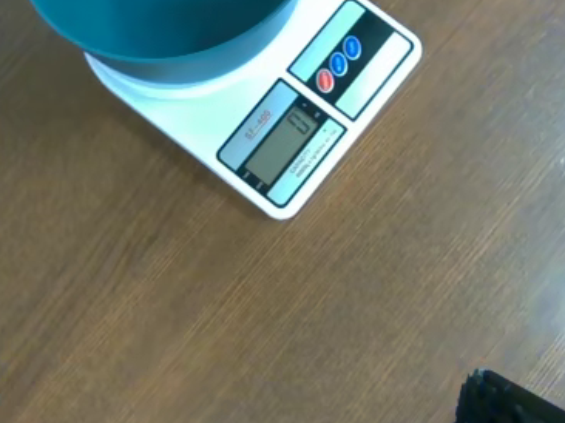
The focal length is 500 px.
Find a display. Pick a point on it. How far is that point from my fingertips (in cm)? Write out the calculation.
Where the fingertips would meet: at (228, 392), depth ≈ 9.5 cm
Display: at (286, 139), depth ≈ 32.1 cm
Forward = object depth - fingertip depth = 32.1 - 9.5 = 22.6 cm
Right of the fingertips ≈ 3.4 cm
Down from the fingertips ≈ -8.2 cm
Straight-line distance = sqrt(forward^2 + right^2 + down^2) = sqrt(22.6^2 + 3.4^2 + (-8.2)^2) = 24.3 cm
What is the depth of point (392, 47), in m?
0.327
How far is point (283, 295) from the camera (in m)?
0.318
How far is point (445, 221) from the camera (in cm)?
31.6
